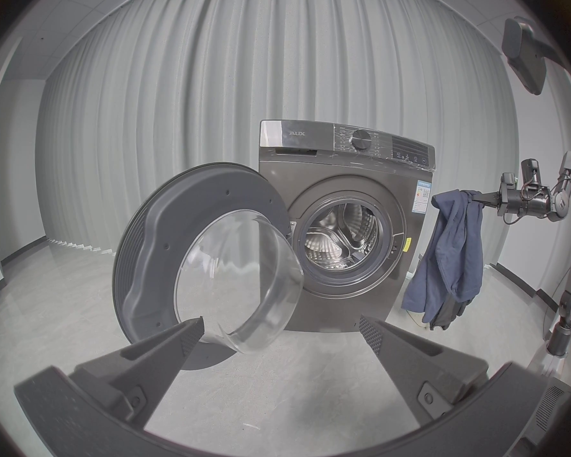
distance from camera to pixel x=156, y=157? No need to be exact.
about 89 centimetres
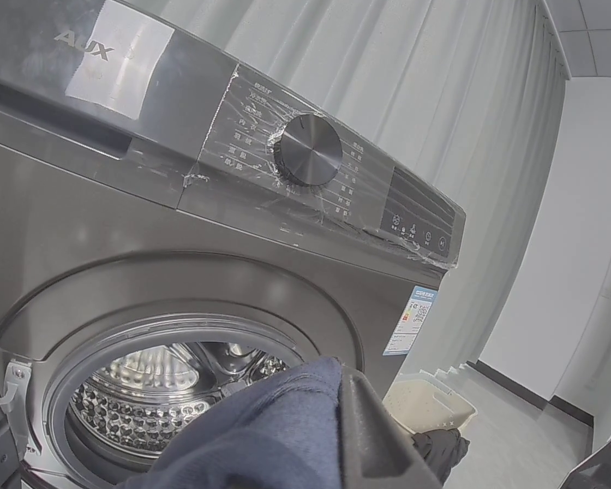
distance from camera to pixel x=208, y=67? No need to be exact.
about 18 centimetres
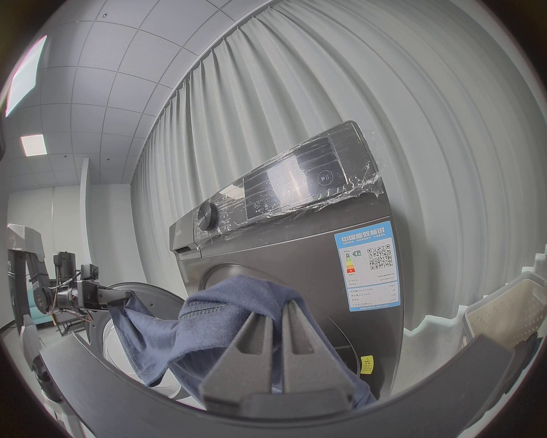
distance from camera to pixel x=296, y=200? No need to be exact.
about 18 centimetres
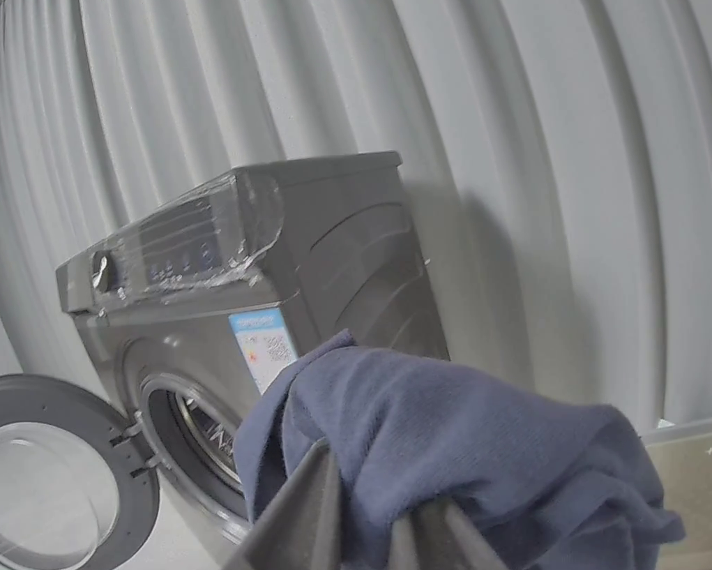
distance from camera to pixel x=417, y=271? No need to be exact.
about 62 centimetres
